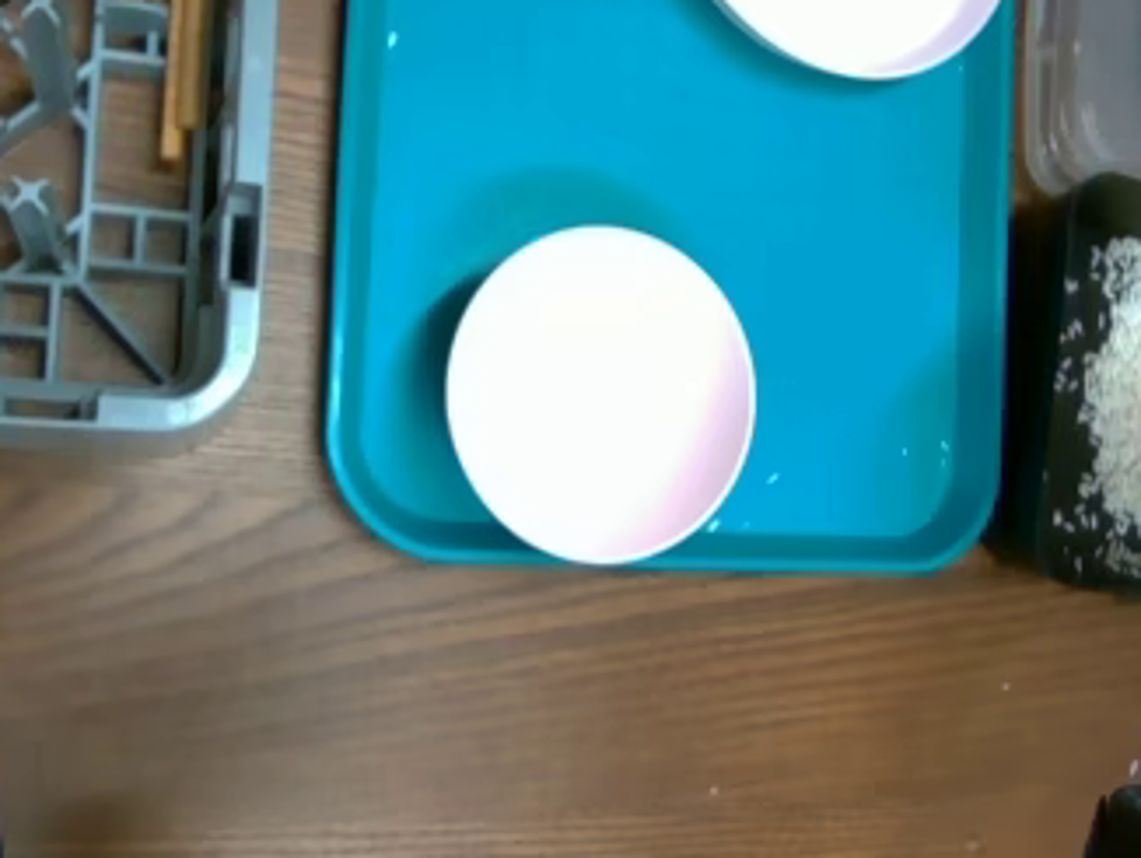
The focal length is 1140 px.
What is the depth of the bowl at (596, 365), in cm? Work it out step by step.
True size ≈ 12.1 cm
Opposite edges: (600, 229), (600, 562)
Apparent size = 562 − 229 = 333 px
Depth = focal length × true size / apparent size = 1140 × 12.1 / 333 = 41.4 cm
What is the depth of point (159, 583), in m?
0.40
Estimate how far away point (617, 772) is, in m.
0.46
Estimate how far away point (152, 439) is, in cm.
35.0
